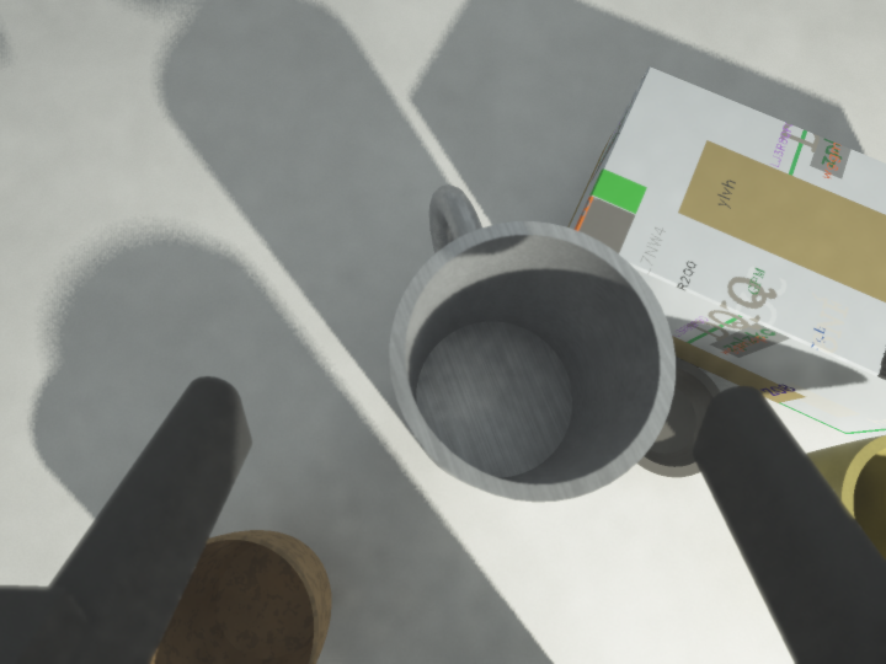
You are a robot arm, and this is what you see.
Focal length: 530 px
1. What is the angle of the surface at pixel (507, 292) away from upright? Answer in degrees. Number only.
1
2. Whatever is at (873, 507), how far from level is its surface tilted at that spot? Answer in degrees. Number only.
82
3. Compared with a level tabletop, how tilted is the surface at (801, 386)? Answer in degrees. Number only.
90
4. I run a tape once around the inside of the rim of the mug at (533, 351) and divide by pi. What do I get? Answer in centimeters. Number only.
7.0
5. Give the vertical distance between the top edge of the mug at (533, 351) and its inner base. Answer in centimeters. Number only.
8.4
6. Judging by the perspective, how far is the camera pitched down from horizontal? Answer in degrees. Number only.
75
